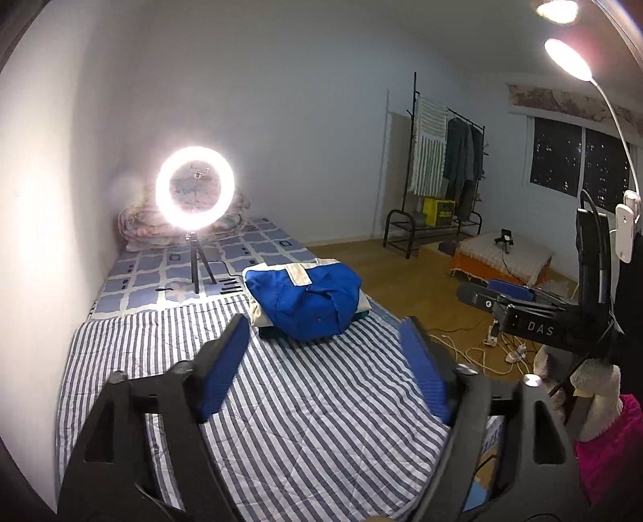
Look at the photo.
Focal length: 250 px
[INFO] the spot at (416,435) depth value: 34.6 cm
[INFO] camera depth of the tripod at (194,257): 73.4 cm
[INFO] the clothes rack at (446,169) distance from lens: 208.4 cm
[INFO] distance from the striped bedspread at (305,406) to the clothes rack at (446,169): 234.9 cm
